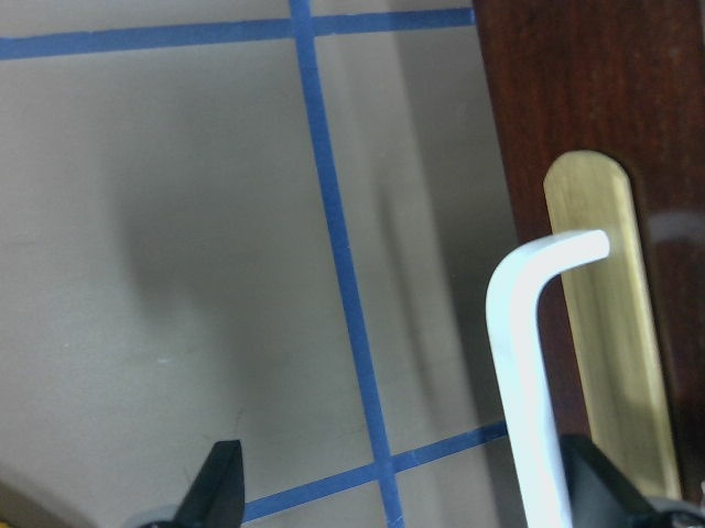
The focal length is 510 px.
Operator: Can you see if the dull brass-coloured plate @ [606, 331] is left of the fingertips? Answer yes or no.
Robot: No
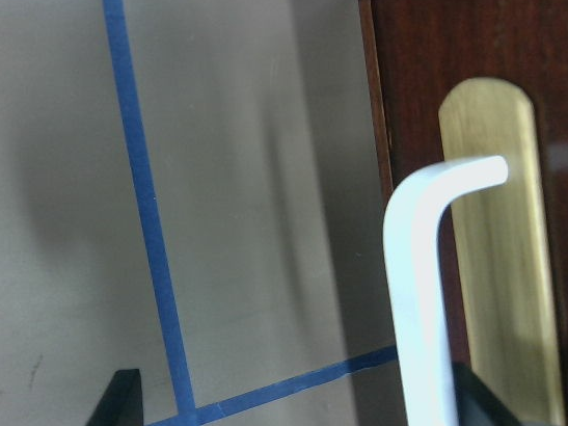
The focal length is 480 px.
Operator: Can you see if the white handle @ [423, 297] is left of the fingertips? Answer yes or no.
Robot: No
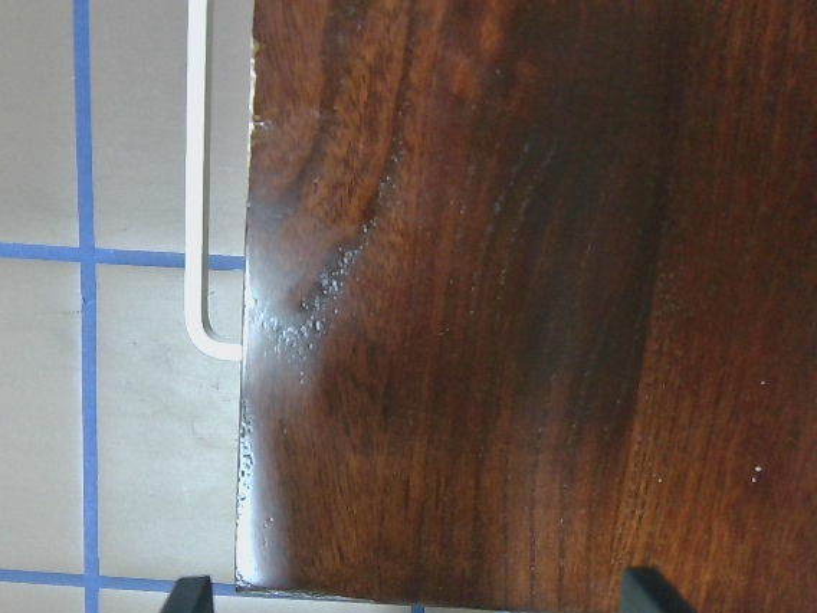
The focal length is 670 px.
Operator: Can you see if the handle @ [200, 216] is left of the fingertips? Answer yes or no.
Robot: Yes
